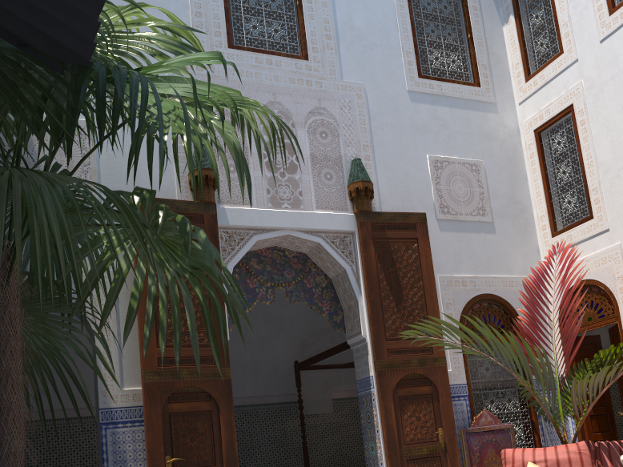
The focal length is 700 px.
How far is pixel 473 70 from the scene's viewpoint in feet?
21.0

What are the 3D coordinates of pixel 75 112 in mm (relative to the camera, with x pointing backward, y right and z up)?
(-2399, -765, 385)

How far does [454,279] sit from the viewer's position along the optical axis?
5545 millimetres

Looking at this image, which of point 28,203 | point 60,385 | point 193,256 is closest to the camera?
point 28,203

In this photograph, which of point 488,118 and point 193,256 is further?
point 488,118

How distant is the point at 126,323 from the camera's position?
379cm

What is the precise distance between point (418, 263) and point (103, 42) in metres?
2.80

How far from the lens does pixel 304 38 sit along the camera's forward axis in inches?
226

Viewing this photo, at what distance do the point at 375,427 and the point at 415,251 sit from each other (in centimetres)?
137

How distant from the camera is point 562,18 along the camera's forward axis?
596 centimetres

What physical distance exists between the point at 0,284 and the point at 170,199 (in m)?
1.80

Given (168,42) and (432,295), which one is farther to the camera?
(432,295)

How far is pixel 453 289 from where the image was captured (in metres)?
5.51

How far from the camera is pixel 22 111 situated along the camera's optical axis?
7.48ft

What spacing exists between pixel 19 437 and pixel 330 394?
4.99 metres

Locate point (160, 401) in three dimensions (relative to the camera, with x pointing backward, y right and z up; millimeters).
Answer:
(-4233, -927, -1026)

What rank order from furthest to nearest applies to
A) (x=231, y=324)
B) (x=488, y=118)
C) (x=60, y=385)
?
(x=60, y=385), (x=488, y=118), (x=231, y=324)

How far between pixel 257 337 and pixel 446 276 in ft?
9.33

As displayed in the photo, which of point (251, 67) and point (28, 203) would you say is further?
point (251, 67)

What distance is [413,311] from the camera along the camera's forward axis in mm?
5183

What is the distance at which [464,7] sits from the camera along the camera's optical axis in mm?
6564

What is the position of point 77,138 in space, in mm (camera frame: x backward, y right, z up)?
(-4730, -1507, 594)

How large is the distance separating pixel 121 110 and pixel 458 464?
3612 millimetres
